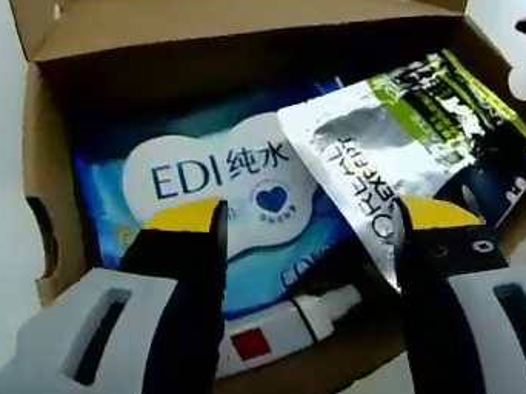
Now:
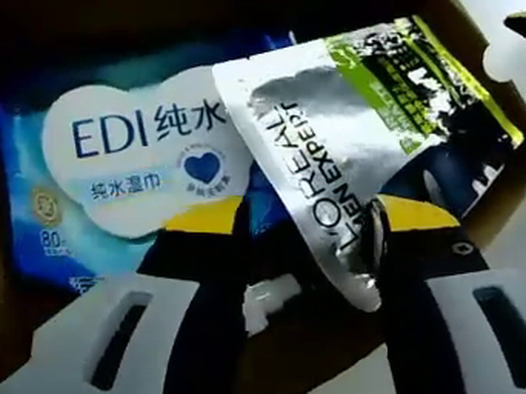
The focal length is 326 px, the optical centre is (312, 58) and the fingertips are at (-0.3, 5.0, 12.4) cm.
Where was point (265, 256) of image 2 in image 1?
[329, 269]
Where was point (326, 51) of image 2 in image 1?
[371, 91]
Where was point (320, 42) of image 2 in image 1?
[364, 83]
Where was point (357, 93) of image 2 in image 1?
[400, 125]
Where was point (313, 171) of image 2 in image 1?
[370, 193]
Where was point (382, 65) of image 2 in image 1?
[419, 98]
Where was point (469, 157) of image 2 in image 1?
[502, 171]
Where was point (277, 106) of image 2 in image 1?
[335, 141]
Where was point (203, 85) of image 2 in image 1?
[269, 129]
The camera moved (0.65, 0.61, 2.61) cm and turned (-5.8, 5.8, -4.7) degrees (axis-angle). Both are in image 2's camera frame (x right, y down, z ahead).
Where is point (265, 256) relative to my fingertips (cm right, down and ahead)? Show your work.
In image 1: (329, 269)
Lens distortion: too large to triangulate
Depth by eye ≈ 13.2 cm
Right of the camera ≈ -2.2 cm
Down from the camera ≈ 9.3 cm
Offset = (right, down, depth) - fingertips = (-2.2, 9.3, 13.2) - (-0.3, 5.0, 12.4) = (-1.9, 4.3, 0.8) cm
Between the fingers? no
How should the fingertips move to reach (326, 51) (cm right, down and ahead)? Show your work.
In image 1: (371, 91)
Lens distortion: too large to triangulate
Depth by eye ≈ 17.0 cm
Right of the camera = (x - centre x) * depth / focal length = (326 - 312) * 17.0 / 326 = 0.7 cm
Down from the camera = (y - centre y) * depth / focal length = (51 - 58) * 17.0 / 326 = -0.4 cm
Offset = (right, down, depth) - fingertips = (0.7, -0.4, 17.0) - (-0.3, 5.0, 12.4) = (1.0, -5.4, 4.6) cm
Between the fingers? no
